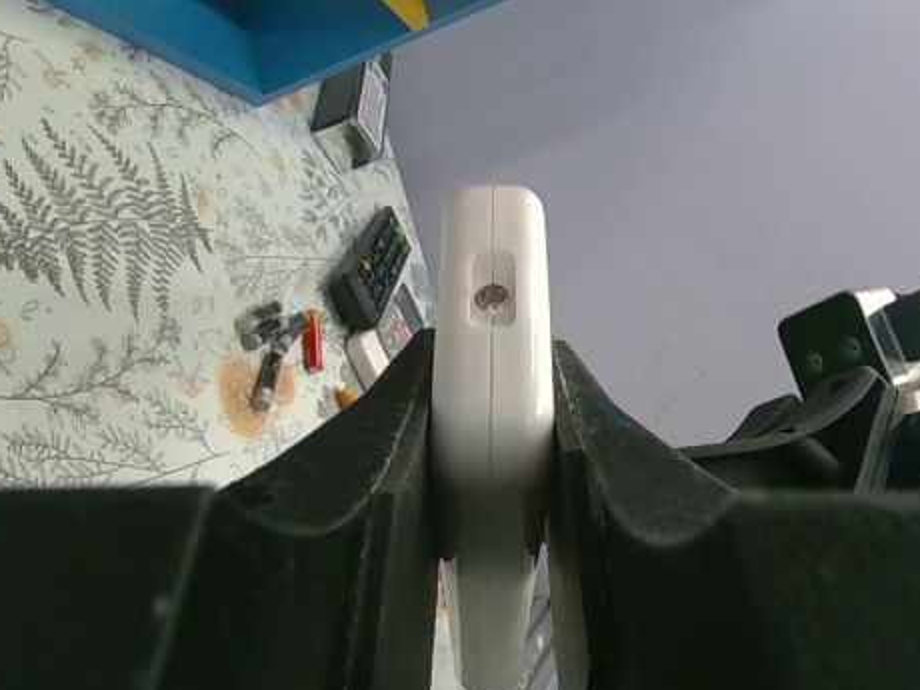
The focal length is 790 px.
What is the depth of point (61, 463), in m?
0.302
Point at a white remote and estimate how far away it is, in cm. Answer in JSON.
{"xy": [493, 349], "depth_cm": 10.5}
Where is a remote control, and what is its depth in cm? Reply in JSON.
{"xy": [365, 283], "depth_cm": 58.3}
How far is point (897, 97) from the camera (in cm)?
75.0
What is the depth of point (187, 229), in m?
0.434
